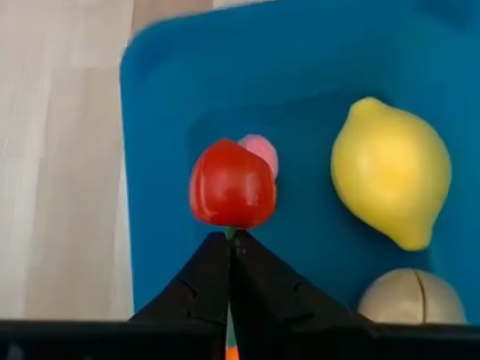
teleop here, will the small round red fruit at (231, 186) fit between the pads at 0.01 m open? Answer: nope
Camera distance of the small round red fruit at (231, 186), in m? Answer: about 0.096 m
